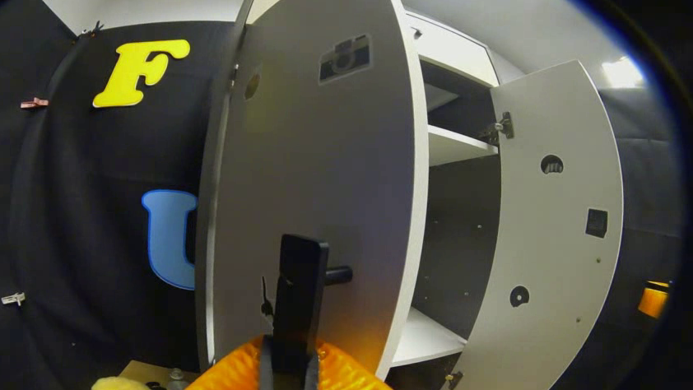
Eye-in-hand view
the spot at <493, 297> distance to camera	41.1cm
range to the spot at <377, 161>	12.4cm
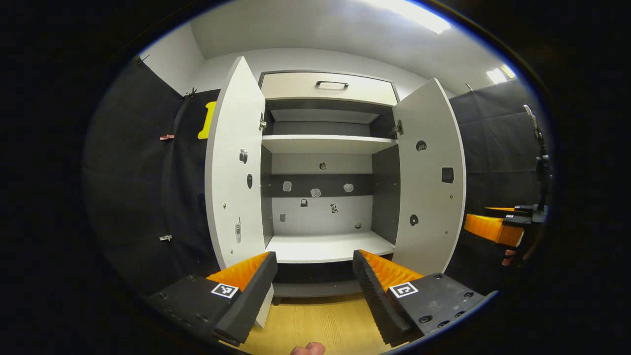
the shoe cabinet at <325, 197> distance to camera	78.7cm
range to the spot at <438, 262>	24.9cm
